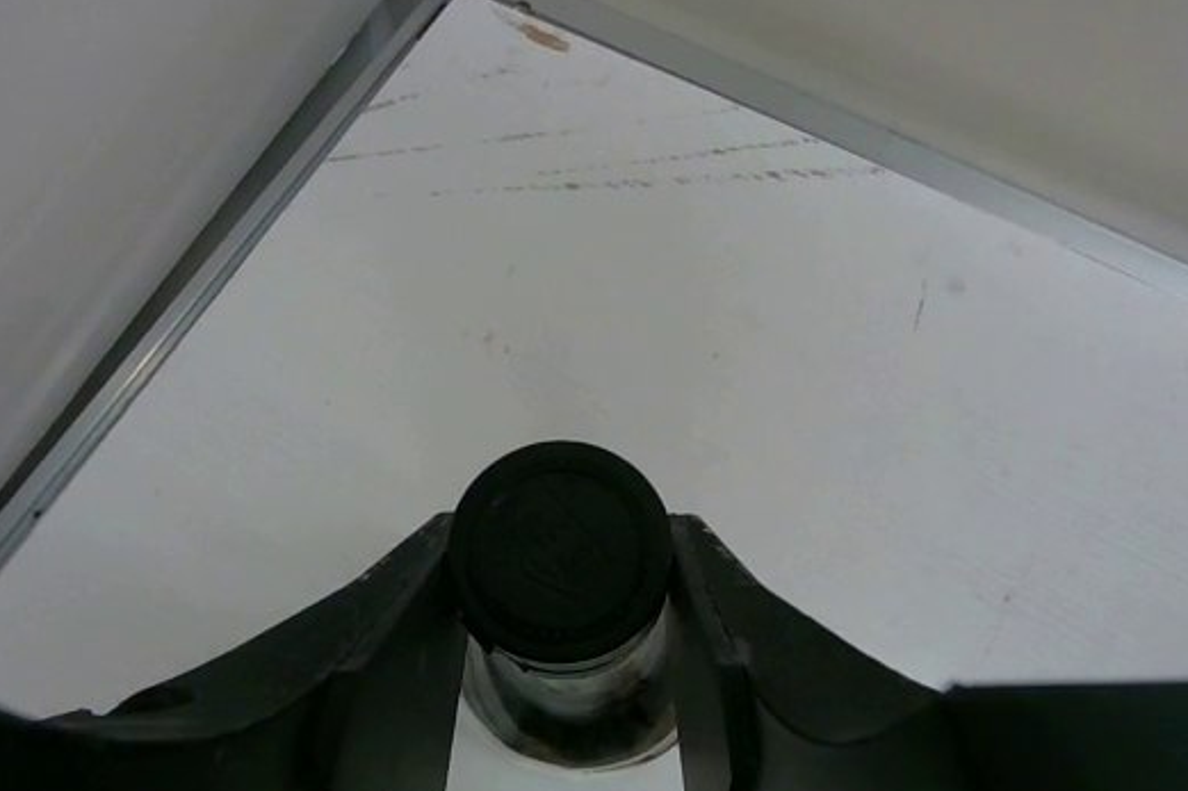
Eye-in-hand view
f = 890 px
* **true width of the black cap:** 0.031 metres
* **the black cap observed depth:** 0.124 metres
